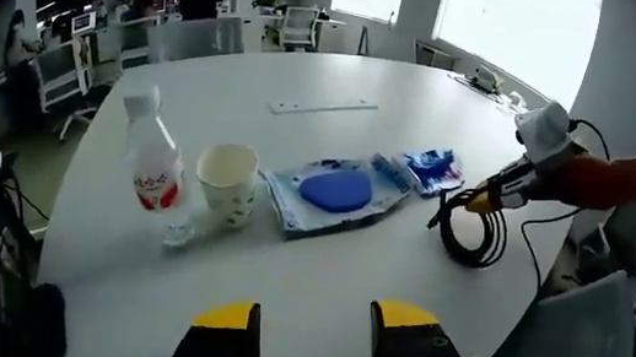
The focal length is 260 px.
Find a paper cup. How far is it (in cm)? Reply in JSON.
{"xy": [227, 167], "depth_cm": 29.2}
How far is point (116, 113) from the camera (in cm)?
47.6
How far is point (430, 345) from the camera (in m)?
0.071
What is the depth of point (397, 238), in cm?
32.4
